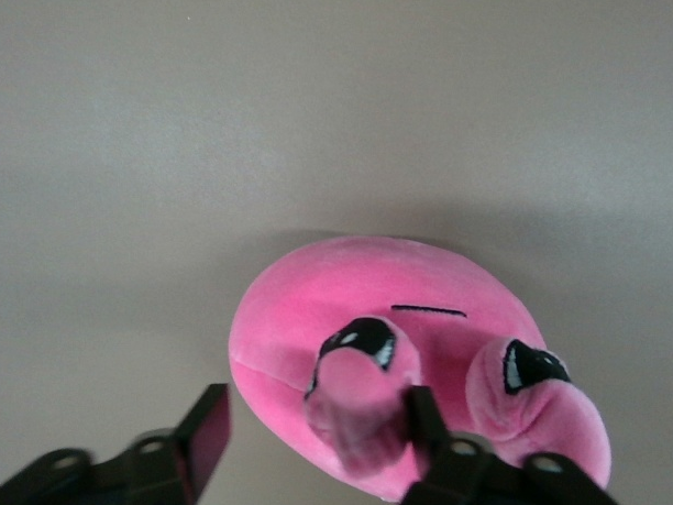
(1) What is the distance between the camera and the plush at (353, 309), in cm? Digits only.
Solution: 20.3
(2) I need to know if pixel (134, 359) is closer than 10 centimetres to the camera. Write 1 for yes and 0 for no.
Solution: 0
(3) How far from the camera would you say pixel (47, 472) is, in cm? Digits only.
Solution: 10.2
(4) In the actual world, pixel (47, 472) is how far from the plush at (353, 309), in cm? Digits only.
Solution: 13.0
